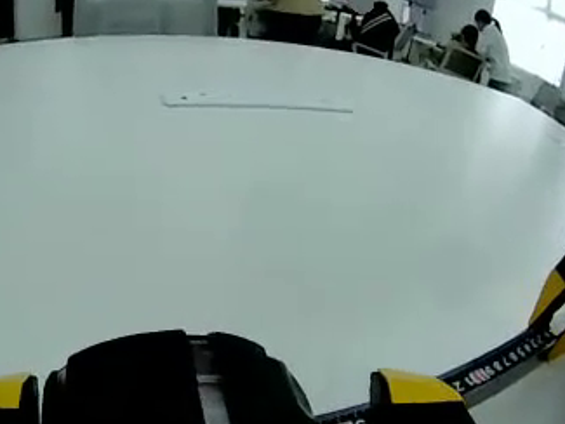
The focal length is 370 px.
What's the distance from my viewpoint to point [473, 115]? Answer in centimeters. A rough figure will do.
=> 72 centimeters.
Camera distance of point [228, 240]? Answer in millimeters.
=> 252 millimeters.
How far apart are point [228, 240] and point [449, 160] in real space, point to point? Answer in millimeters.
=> 345 millimeters.
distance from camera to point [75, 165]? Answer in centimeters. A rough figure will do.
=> 29 centimeters.
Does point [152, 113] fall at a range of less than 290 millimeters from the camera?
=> No.
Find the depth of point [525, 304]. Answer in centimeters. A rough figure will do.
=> 25 centimeters.
